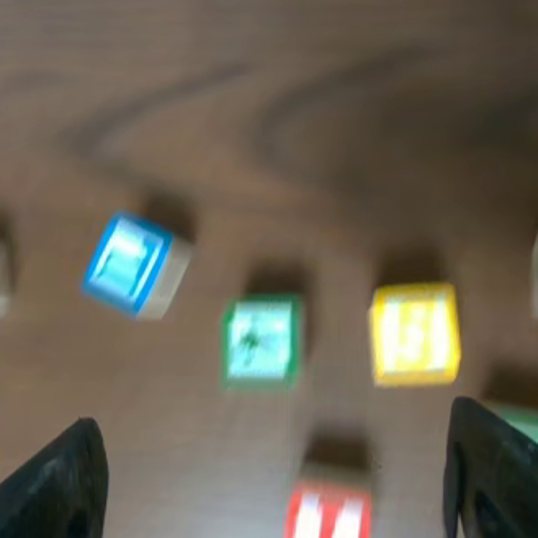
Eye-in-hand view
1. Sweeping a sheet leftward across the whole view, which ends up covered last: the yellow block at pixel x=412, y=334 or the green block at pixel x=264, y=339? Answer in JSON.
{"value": "the green block"}
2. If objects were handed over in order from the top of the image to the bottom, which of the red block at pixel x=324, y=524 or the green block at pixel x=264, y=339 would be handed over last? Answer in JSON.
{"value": "the red block"}
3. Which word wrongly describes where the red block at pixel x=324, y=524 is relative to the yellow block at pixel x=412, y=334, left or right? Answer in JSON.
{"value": "right"}
